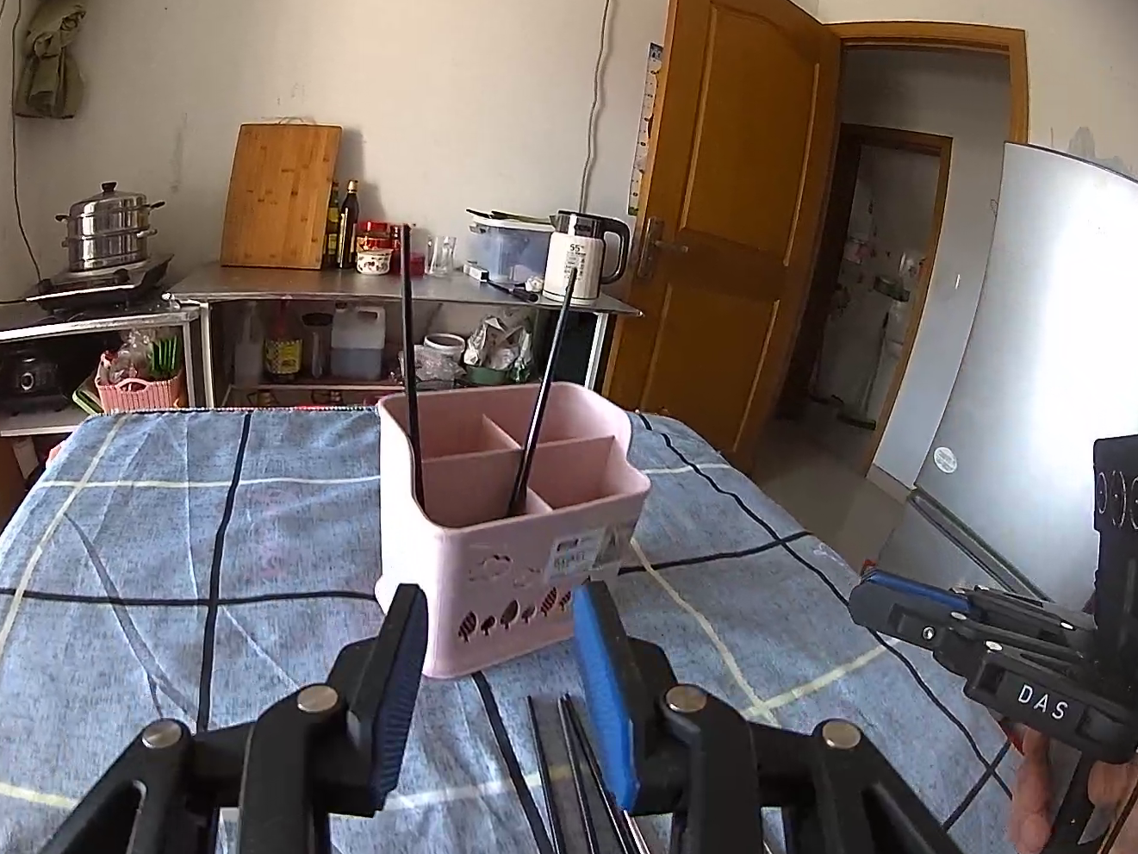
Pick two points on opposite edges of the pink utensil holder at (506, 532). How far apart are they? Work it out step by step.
Real size ≈ 17.4 cm
Edge pixels: (513, 385), (513, 658)
Size in pixels = 658 - 385 = 273 px
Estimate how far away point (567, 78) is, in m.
1.389
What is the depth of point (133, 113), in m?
1.027
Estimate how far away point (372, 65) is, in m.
1.216
